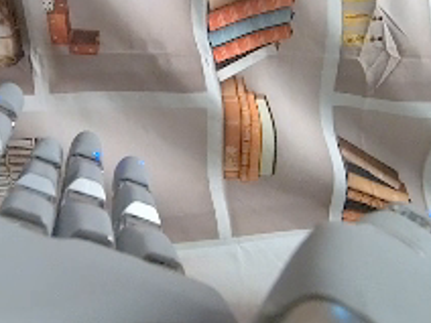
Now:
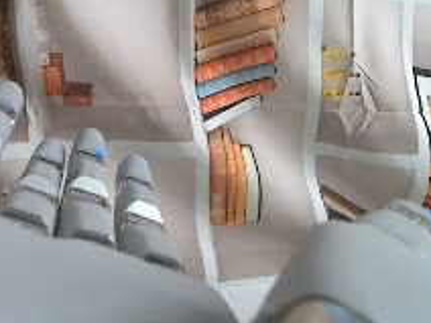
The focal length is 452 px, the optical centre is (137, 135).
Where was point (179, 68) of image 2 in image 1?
[191, 14]
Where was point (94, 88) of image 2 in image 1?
[101, 35]
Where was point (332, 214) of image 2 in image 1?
[350, 167]
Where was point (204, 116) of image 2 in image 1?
[217, 65]
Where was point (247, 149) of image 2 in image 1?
[261, 100]
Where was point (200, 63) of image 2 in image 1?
[212, 9]
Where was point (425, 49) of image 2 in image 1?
out of view
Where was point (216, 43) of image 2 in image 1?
out of view
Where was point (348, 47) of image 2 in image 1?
out of view
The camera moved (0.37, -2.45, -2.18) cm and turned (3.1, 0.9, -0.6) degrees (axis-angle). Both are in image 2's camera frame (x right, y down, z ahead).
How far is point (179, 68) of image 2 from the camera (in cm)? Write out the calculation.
Match in image 1: (191, 14)
Lens distortion: small, but non-square pixels can throw off triangulation
Depth by eye ≈ 55.7 cm
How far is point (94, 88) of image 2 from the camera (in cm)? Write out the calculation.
Match in image 1: (101, 35)
Lens distortion: small, but non-square pixels can throw off triangulation
Depth by eye ≈ 53.4 cm
